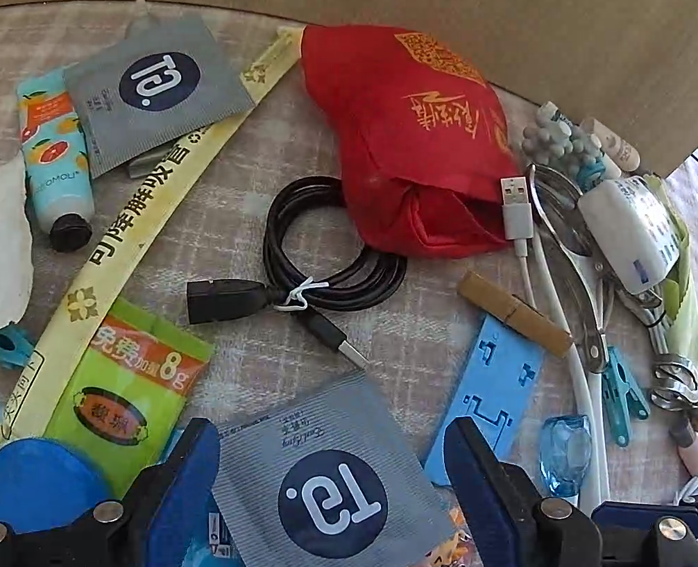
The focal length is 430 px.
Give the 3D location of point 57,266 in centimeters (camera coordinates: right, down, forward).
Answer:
(-11.5, -0.9, 14.0)

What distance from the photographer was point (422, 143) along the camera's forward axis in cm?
14.7

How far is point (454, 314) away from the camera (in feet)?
0.600

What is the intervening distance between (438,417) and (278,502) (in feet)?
0.250

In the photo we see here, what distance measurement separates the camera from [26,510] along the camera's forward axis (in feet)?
0.288

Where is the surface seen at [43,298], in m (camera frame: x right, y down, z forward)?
(-0.118, 0.004, 0.135)

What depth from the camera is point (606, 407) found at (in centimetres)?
19.3

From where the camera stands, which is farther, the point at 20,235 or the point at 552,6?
the point at 552,6

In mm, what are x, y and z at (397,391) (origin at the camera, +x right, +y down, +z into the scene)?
(20, 43, 165)

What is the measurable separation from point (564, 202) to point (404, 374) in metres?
0.123

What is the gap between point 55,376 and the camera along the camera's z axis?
0.115m

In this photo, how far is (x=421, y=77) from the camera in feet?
0.515

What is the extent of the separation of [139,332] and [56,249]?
4.8cm

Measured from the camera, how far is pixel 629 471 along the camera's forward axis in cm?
18.9

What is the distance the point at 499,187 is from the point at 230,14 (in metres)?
0.177

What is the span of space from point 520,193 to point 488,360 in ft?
0.248

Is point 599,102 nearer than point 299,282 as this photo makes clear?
No

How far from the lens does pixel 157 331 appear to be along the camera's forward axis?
138 mm

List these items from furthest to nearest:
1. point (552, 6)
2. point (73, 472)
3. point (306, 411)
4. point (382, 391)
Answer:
point (552, 6) > point (382, 391) > point (306, 411) > point (73, 472)

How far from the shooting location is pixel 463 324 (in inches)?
7.18

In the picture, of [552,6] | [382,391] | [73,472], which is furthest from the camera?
[552,6]

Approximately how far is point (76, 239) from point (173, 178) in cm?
4.4

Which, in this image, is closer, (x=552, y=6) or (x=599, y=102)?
(x=552, y=6)
